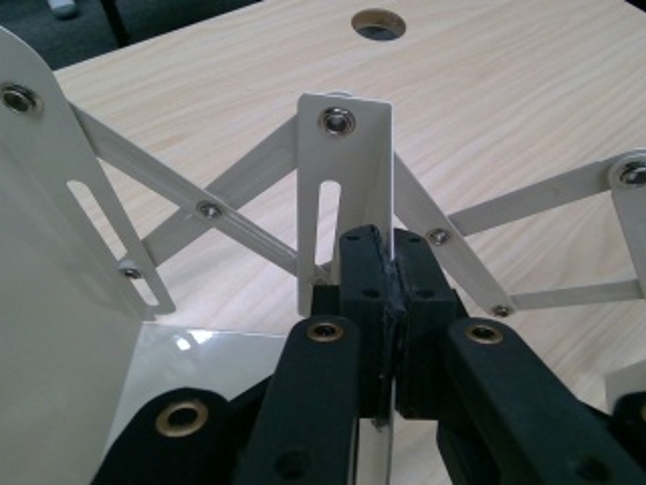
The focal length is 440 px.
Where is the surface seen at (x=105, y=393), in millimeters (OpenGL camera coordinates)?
(-101, -70, -208)

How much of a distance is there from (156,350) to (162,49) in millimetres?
253

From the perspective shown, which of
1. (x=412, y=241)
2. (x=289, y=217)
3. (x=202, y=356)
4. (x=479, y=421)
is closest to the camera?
(x=479, y=421)

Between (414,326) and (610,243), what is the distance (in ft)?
0.855

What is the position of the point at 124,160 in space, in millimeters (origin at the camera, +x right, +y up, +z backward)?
(-62, 26, -140)

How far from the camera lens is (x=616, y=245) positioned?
274 mm

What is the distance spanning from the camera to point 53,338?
179 mm

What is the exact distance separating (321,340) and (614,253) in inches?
10.81

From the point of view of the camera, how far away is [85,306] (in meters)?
0.194

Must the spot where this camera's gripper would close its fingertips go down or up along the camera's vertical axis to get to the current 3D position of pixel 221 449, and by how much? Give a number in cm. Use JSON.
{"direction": "down", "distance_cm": 2.0}

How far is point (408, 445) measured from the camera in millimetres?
210

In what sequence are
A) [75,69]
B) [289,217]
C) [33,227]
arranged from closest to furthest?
[33,227] → [289,217] → [75,69]

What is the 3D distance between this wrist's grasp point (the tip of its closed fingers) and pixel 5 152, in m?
0.118

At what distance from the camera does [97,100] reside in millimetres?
326

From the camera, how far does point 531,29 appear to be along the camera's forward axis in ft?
1.308

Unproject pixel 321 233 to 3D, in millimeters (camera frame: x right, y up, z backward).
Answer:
(0, 6, -272)

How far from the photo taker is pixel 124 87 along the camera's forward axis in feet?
1.098

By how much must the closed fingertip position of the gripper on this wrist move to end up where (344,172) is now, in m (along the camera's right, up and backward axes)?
(-0.009, 0.028, -0.015)

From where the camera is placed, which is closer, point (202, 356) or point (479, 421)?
point (479, 421)

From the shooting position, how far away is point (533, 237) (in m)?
0.275

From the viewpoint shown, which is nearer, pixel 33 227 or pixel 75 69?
pixel 33 227

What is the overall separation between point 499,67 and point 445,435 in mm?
366

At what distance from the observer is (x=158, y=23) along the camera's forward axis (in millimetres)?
1410

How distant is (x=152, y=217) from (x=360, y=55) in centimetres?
21.7

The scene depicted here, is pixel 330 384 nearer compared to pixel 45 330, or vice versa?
pixel 330 384

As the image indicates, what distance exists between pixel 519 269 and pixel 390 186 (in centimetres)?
19.1

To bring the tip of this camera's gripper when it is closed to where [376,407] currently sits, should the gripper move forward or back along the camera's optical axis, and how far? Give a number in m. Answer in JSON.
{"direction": "back", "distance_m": 0.030}
